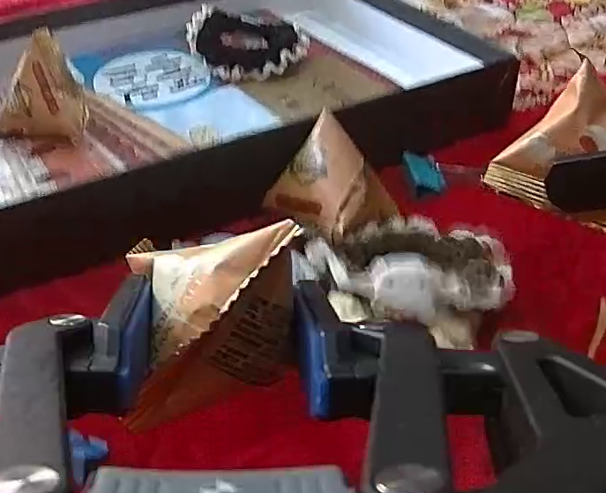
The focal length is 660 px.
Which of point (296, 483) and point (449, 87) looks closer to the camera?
point (296, 483)

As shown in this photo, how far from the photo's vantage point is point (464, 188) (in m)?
0.311

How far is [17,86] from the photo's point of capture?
1.019ft

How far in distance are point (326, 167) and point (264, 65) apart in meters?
0.146

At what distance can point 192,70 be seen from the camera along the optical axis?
1.301 feet

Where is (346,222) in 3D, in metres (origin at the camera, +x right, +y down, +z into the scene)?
(0.016, -0.009, 0.250)

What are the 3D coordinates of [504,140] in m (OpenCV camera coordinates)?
(0.111, -0.055, 0.347)

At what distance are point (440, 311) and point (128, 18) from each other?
315 mm

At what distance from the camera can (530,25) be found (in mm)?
485

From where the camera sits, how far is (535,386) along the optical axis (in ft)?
0.284

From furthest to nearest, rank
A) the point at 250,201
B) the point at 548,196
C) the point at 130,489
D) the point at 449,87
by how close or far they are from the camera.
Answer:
the point at 449,87 > the point at 250,201 > the point at 548,196 > the point at 130,489

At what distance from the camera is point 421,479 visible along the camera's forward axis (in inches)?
2.67

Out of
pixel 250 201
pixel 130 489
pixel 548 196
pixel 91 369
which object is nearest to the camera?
pixel 130 489

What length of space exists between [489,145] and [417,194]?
0.221 ft

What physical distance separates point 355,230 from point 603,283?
0.359ft

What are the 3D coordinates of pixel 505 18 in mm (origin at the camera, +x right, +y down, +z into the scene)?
(170, -179, 496)

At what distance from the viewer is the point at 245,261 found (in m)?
0.134

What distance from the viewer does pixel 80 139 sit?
331 millimetres

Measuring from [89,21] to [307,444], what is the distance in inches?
13.02

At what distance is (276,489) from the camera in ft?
0.212

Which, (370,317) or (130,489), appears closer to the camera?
(130,489)

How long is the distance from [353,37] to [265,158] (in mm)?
199

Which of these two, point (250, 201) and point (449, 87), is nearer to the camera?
point (250, 201)
